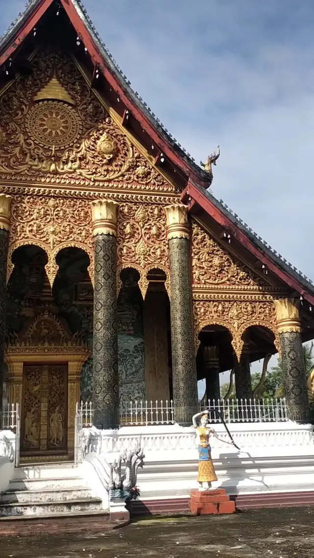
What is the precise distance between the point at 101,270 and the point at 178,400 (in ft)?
8.25

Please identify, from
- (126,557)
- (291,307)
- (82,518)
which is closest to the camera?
(126,557)

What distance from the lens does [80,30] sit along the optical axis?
363 inches

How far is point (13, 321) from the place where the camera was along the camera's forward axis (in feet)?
34.8

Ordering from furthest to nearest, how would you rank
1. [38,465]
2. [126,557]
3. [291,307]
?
[291,307], [38,465], [126,557]

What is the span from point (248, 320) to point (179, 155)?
3248mm

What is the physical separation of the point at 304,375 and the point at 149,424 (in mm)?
3019

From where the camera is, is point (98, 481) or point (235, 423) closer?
point (98, 481)

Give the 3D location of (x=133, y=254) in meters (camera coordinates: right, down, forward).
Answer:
(-0.41, -0.43, 9.11)

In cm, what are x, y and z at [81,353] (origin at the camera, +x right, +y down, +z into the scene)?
(-155, 152, 1055)

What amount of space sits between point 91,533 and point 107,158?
20.6ft

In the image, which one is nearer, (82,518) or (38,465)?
(82,518)

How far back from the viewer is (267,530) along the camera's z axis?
5609 mm

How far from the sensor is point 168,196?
31.4 ft

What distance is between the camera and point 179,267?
29.8 ft

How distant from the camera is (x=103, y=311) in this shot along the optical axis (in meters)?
8.55

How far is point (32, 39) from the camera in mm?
9352

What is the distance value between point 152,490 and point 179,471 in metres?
0.50

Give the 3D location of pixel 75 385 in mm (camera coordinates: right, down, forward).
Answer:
(-1648, 2170, 10453)

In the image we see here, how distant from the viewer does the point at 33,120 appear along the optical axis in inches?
367

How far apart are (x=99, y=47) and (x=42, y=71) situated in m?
1.20

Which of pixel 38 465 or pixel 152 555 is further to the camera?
pixel 38 465

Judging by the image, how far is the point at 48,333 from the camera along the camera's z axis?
10.6 meters
